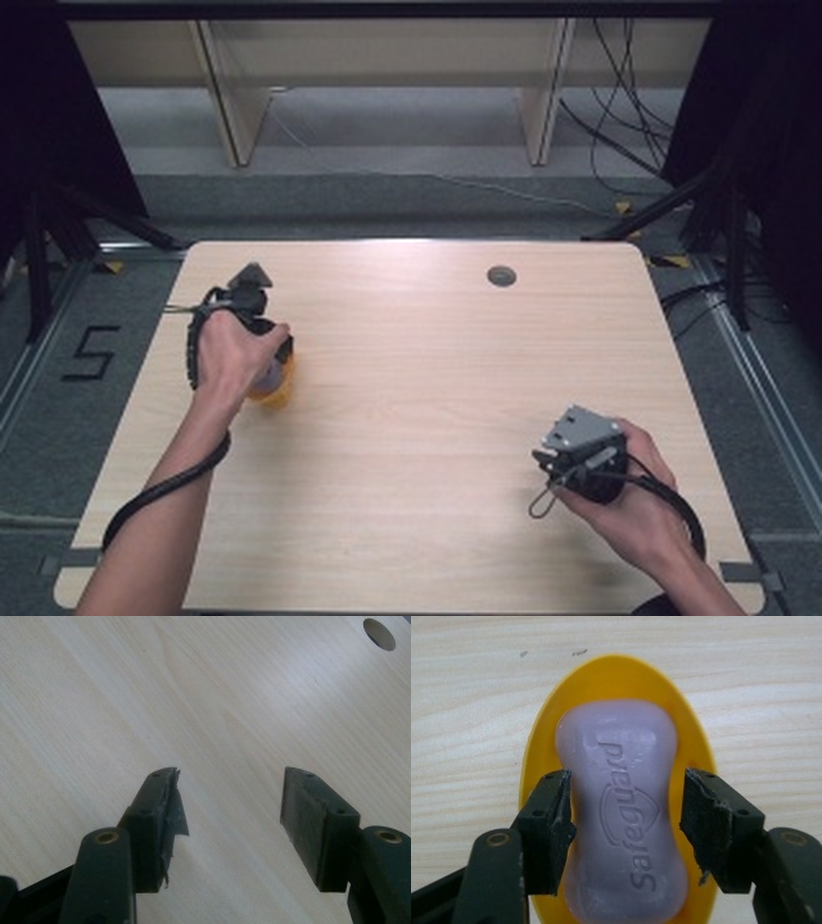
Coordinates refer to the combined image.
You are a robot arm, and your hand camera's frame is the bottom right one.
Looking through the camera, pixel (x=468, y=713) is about 16.3 centimetres away.
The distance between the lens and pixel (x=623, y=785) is 8.7 centimetres.
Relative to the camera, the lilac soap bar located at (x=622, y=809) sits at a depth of 8.6 centimetres.
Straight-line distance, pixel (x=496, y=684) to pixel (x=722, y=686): 13.9 centimetres.
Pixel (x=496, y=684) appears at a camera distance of 16.5 centimetres.
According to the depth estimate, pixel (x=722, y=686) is 17.4 centimetres from the camera.
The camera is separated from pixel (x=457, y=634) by 16.6 centimetres.
